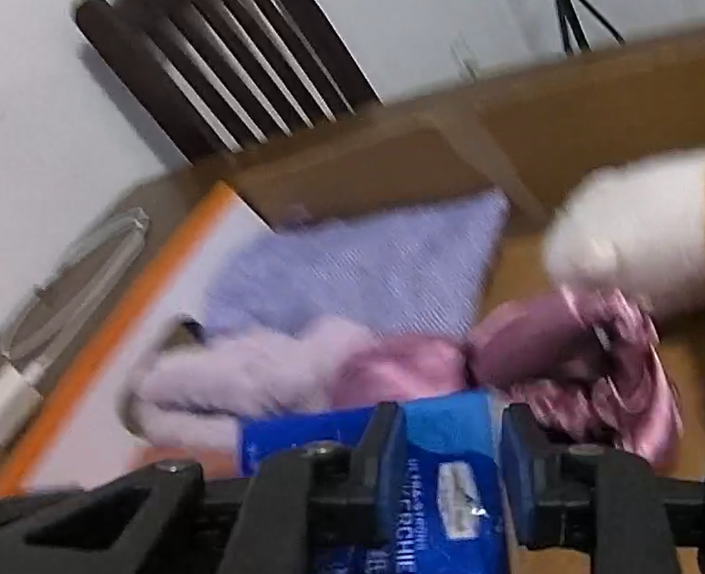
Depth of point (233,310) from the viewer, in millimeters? 310
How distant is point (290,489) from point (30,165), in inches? 30.0
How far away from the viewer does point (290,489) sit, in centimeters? 9.1
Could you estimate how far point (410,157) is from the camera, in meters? 0.305
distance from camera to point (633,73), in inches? 9.1
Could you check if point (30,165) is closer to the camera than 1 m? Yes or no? yes
